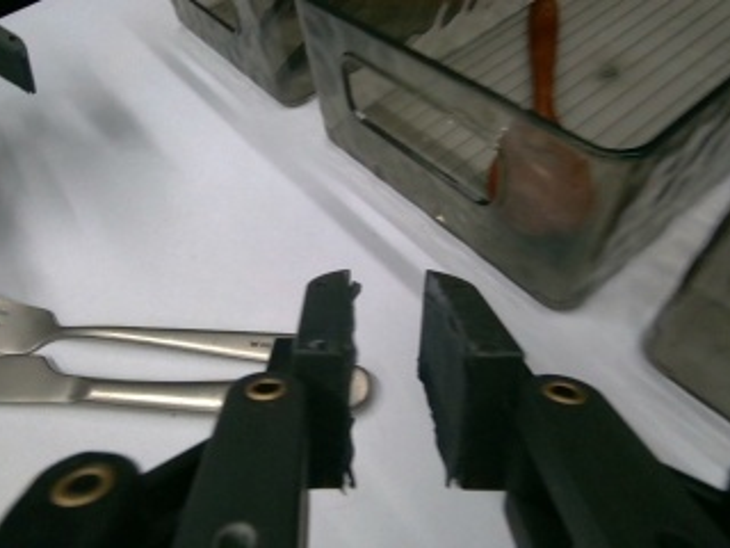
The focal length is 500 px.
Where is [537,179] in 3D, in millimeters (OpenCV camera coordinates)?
(50, -28, 149)

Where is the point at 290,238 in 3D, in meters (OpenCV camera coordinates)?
(-0.033, -0.016, 0.220)

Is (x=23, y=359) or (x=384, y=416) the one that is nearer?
(x=384, y=416)

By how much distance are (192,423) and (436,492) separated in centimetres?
8.8

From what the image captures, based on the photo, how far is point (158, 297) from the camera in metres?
0.212

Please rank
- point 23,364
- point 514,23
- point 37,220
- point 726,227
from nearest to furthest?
point 726,227
point 23,364
point 37,220
point 514,23

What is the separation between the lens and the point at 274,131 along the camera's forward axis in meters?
0.266

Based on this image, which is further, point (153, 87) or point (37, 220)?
point (153, 87)

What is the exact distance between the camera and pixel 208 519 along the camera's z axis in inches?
1.88

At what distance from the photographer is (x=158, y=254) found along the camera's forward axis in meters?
0.226

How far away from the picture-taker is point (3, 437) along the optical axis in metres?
0.182

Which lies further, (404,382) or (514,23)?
(514,23)

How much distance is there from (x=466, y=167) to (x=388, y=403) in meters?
0.117

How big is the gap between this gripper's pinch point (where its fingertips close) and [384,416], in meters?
0.070

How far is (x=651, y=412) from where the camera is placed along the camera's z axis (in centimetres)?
15.9

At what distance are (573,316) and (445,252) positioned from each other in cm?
5.3

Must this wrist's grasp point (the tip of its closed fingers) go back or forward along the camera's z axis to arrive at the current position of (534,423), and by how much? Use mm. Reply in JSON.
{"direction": "back", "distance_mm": 47}

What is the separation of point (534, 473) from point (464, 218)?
13.6 cm

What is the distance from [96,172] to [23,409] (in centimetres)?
13.8

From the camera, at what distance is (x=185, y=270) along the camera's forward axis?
0.218 meters

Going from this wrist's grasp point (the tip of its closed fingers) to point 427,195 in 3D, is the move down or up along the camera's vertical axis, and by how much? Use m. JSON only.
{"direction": "up", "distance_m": 0.039}

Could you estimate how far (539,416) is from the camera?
0.066 meters

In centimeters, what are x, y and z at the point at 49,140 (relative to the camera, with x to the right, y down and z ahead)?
(-19.4, -8.2, 29.2)

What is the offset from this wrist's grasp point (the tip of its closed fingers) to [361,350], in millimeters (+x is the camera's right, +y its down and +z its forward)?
(-4, 22, 71)

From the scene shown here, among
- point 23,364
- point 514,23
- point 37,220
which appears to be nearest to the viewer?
point 23,364

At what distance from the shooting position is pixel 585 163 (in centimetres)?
13.1

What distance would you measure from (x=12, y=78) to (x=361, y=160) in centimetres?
17.2
